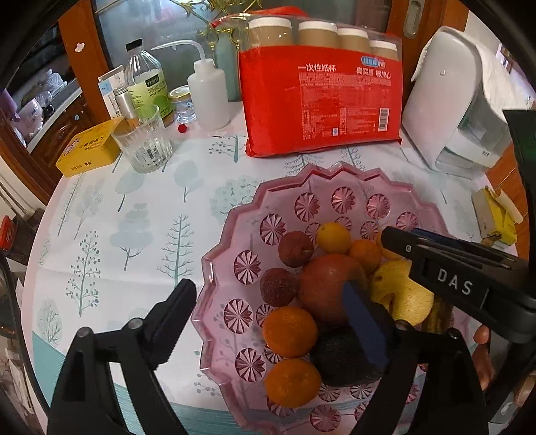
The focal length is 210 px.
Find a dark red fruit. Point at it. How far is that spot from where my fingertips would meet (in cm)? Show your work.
Where the fingertips would meet: pixel (266, 280), depth ≈ 13.1 cm
Dark red fruit: pixel (278, 287), depth ≈ 16.4 cm
Forward = object depth - fingertip depth = 16.4 - 13.1 = 3.3 cm
Right of the fingertips ≈ 1.0 cm
Down from the fingertips ≈ 1.5 cm
Distance = √(forward² + right² + down²) = √(3.3² + 1.0² + 1.5²) = 3.8 cm
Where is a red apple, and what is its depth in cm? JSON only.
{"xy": [330, 287], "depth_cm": 15.1}
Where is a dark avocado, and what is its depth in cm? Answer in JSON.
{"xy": [341, 358], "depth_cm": 12.4}
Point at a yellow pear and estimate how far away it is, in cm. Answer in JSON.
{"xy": [399, 294], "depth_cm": 14.4}
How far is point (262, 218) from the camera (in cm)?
18.4
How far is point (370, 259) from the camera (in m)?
0.180
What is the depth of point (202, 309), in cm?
13.3
